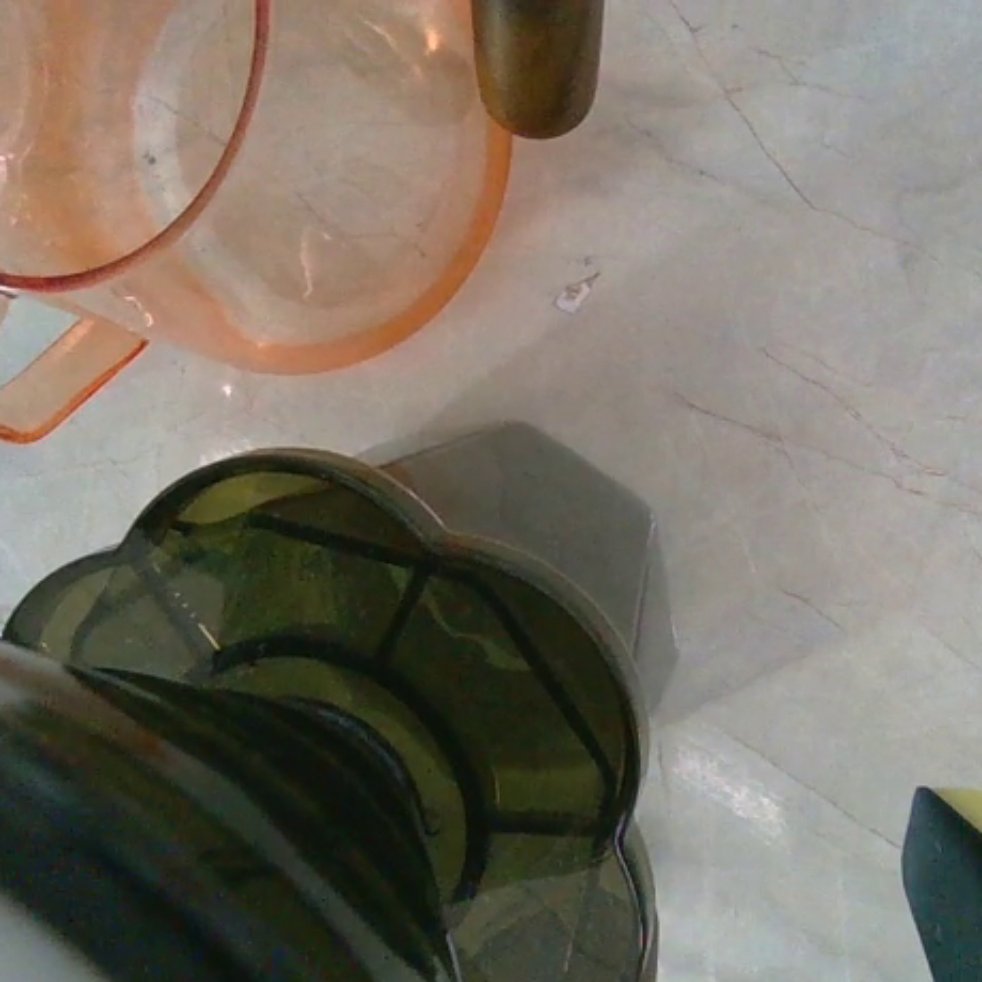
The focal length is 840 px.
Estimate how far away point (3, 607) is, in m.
0.232
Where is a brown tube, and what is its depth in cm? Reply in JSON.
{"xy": [539, 48], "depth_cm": 13.3}
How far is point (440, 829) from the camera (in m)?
0.109
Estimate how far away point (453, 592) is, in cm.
10.3
